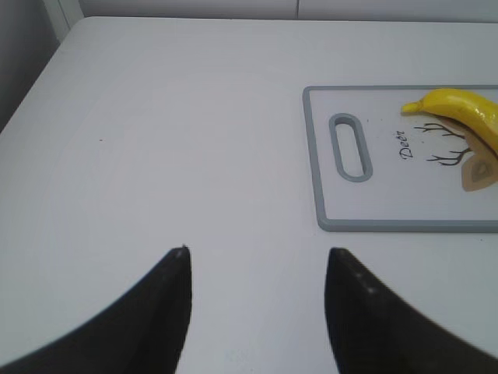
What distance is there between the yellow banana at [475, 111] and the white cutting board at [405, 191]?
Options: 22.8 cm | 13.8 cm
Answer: 13.8 cm
